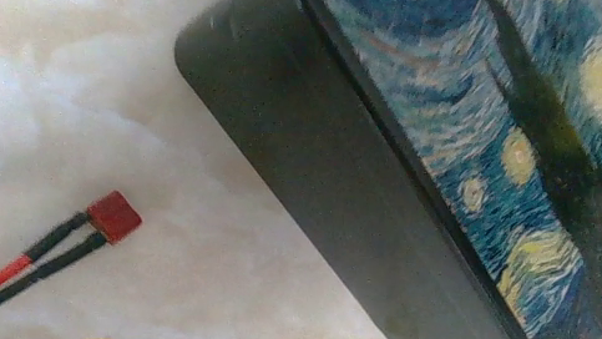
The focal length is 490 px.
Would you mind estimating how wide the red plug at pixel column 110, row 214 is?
1 cm
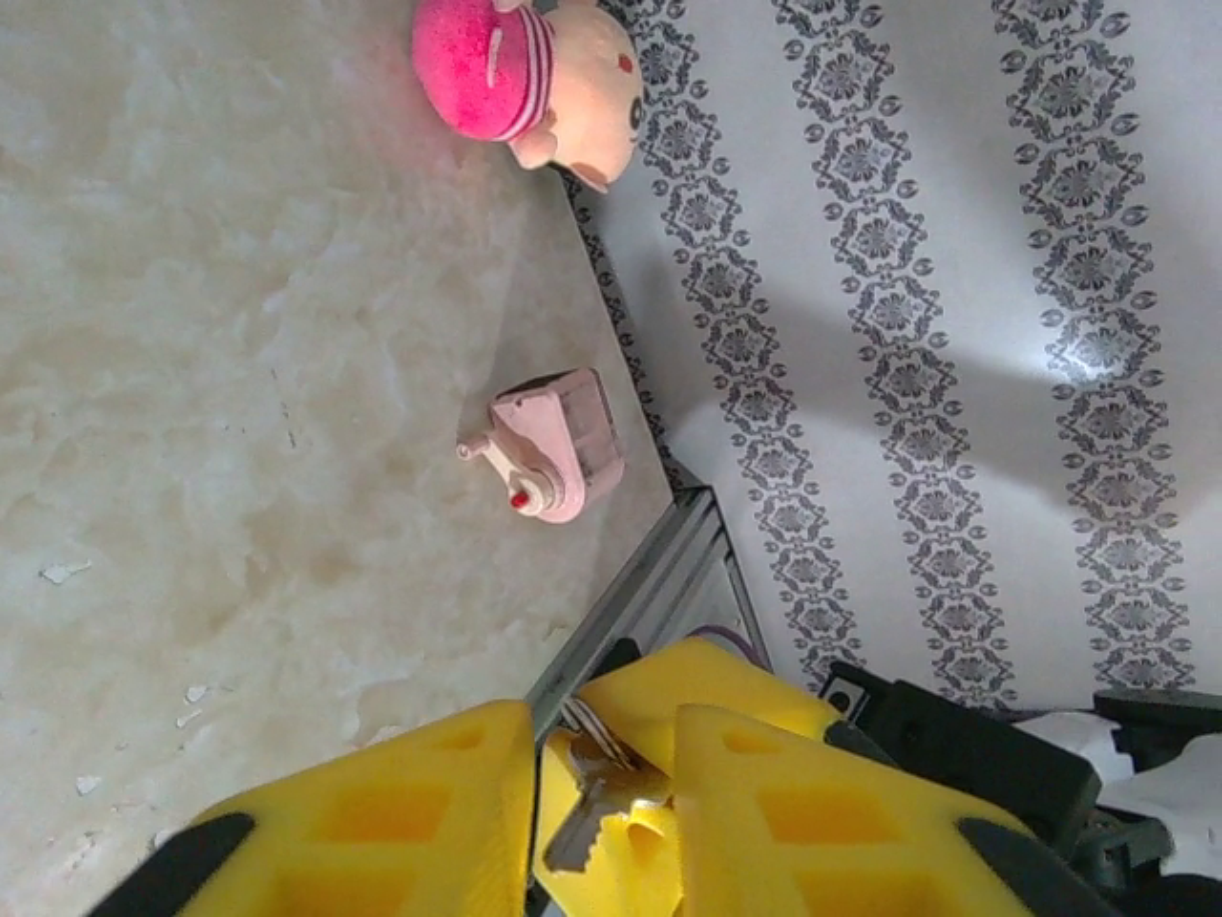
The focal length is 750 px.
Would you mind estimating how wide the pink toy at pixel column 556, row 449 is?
9 cm
